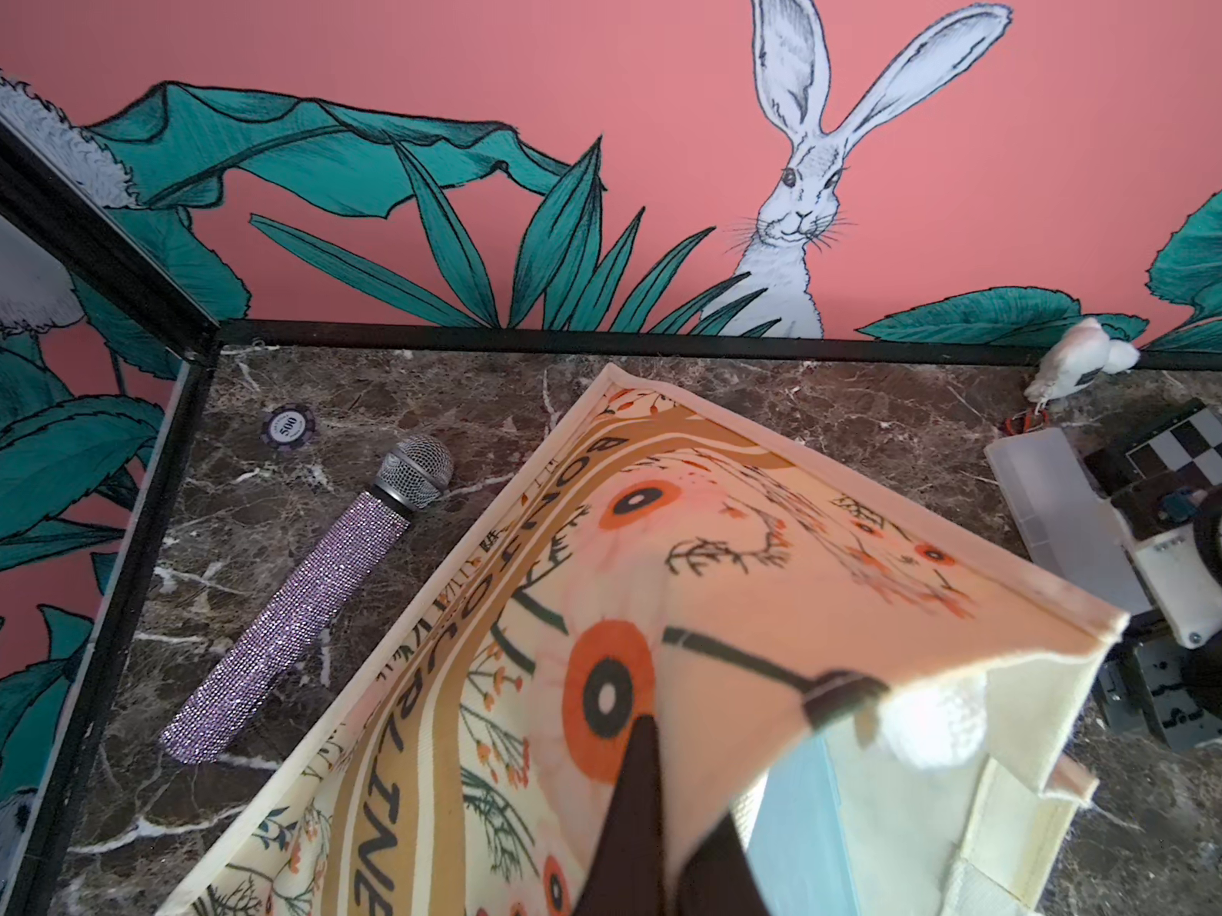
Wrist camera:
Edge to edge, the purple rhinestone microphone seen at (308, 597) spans 1.6 inches.
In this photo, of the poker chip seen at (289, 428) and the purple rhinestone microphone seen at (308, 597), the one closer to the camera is the purple rhinestone microphone.
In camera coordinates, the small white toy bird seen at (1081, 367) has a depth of 19.7 inches.
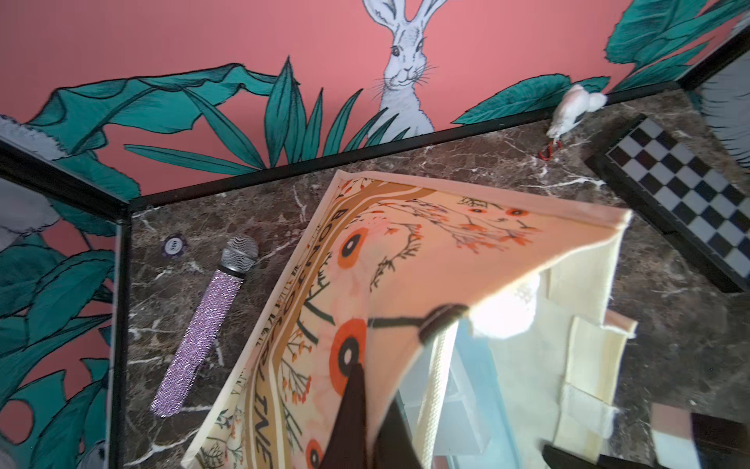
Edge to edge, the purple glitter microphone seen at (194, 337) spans 1.6 inches.
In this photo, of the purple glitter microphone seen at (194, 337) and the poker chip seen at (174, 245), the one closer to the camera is the purple glitter microphone.
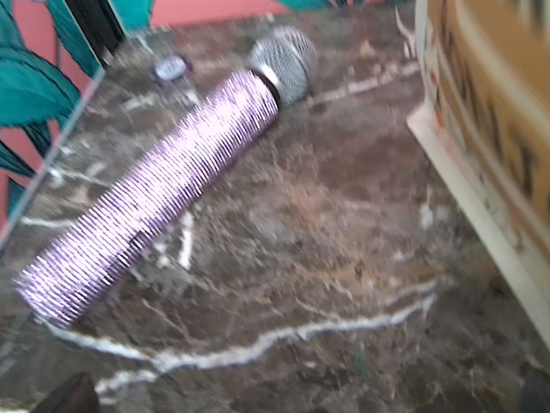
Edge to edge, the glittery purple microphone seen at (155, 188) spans 1.6 inches.
